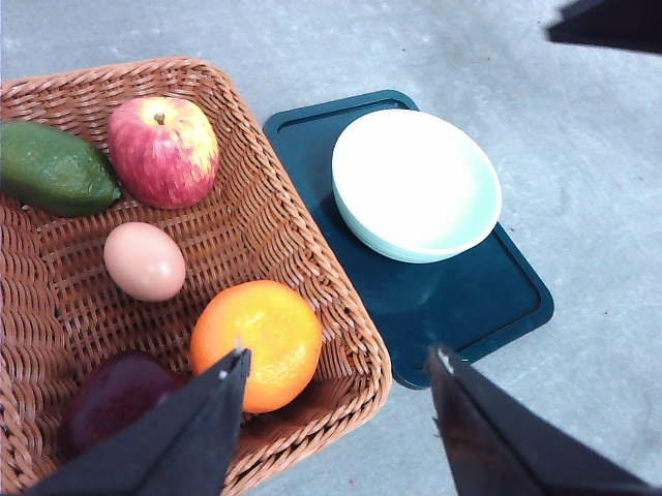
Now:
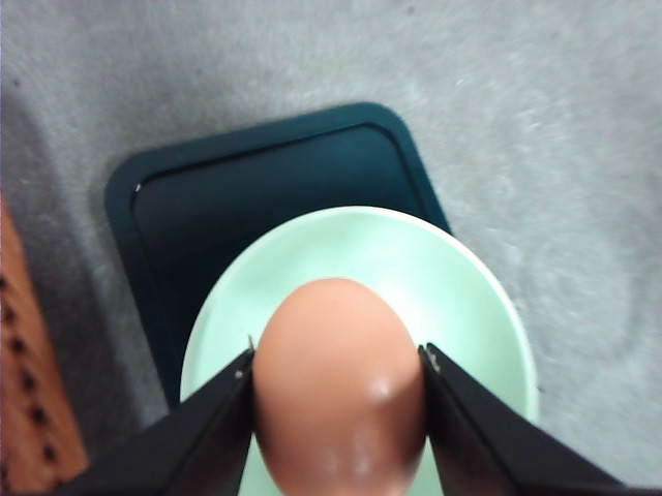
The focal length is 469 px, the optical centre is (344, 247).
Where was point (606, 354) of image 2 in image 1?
[549, 213]
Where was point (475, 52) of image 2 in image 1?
[442, 68]
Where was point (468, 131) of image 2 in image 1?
[445, 105]
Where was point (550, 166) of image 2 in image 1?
[497, 121]
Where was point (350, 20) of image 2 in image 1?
[370, 55]
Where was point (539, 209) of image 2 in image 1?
[494, 142]
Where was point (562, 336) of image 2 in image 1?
[520, 203]
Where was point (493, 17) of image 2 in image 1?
[449, 51]
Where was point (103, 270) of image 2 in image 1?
hidden
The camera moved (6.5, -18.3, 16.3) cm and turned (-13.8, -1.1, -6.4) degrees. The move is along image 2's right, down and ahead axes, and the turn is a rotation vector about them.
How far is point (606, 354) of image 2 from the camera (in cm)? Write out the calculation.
Match in image 1: (549, 213)
Lens distortion: small
With the camera's turn undone = (549, 213) rotated by (13.8, 1.1, 6.4) degrees = (578, 120)
Parallax in y = 120 − 354 = -234 px
Pixels from centre = 120 − 247 = -127 px
Depth = (focal length × move down − pixels from centre × move ahead) ÷ parallax = (469 × (-18.3) − (-127) × 16.3) ÷ (-234) = (-8582.7 − (-2070.1)) ÷ (-234) = -6512.6 ÷ (-234) = 27.8 cm
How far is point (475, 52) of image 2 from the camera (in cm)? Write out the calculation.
Match in image 1: (442, 68)
Lens distortion: small
With the camera's turn undone = (442, 68) rotated by (13.8, 1.1, 6.4) degrees = (494, -64)
Parallax in y = -64 − 52 = -116 px
Pixels from centre = -64 − 247 = -311 px
Depth = (focal length × move down − pixels from centre × move ahead) ÷ parallax = (469 × (-18.3) − (-311) × 16.3) ÷ (-116) = (-8582.7 − (-5069.3)) ÷ (-116) = -3513.4 ÷ (-116) = 30.3 cm
